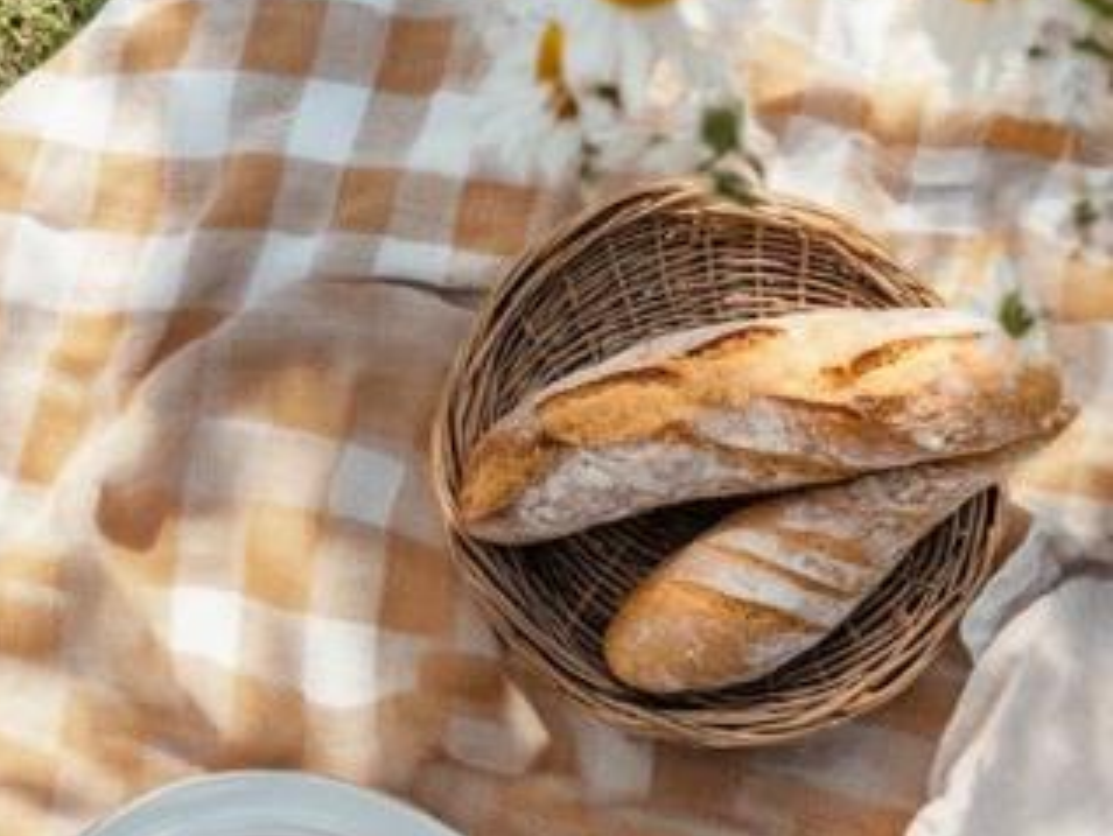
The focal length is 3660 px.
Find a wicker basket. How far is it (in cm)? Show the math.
Position in the image: (600, 568)
Edge pixels: (600, 211), (789, 736)
Size in the image = sqrt((789 - 600)**2 + (736 - 211)**2) = 558 px
True size ~ 24.4 cm
Depth = focal length * true size / size in the image = 3660 * 24.4 / 558 = 160.0 cm
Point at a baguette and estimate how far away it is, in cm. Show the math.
Position in the image: (754, 414)
Edge pixels: (467, 477), (1041, 358)
Size in the image = sqrt((1041 - 467)**2 + (477 - 358)**2) = 586 px
True size ~ 24.4 cm
Depth = focal length * true size / size in the image = 3660 * 24.4 / 586 = 152.4 cm
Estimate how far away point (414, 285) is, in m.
1.657
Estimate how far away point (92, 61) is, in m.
1.685
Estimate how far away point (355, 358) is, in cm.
164.2
